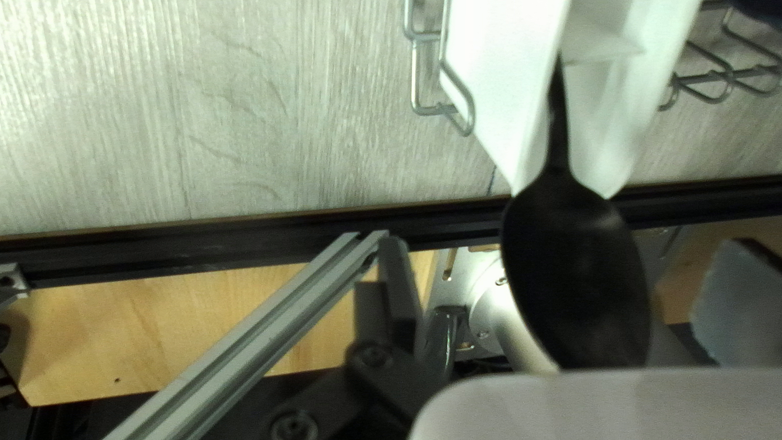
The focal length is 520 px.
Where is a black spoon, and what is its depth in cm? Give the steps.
Pixel: (569, 253)
Endpoints: (501, 254), (614, 207)
Apparent size = √((614 - 501)² + (254 - 207)²) = 122 px
Real size ≈ 3.4 cm
Depth = focal length × real size / apparent size = 520 × 3.4 / 122 = 14.5 cm
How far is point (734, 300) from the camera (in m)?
0.138
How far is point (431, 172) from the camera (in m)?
0.299
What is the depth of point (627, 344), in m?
0.128
